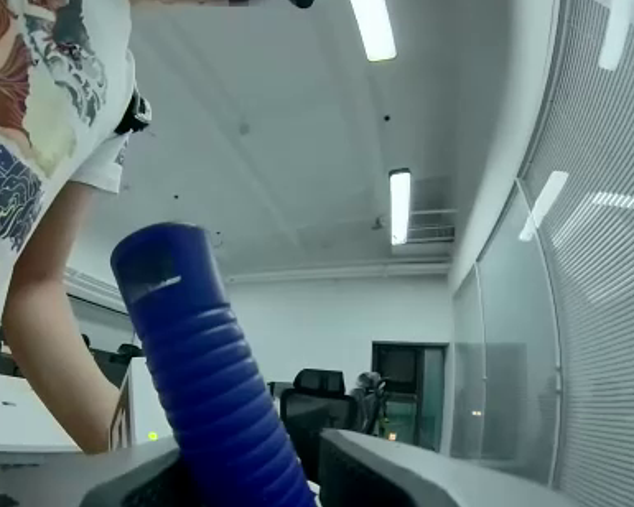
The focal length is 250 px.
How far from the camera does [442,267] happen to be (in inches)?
169.45

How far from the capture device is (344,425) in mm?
1383

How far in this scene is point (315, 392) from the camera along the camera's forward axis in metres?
1.554

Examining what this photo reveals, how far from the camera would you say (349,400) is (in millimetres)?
1474

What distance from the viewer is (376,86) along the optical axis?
96.09 inches

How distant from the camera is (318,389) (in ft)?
5.143

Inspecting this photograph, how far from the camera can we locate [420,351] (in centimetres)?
407.7

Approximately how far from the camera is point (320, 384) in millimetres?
1591
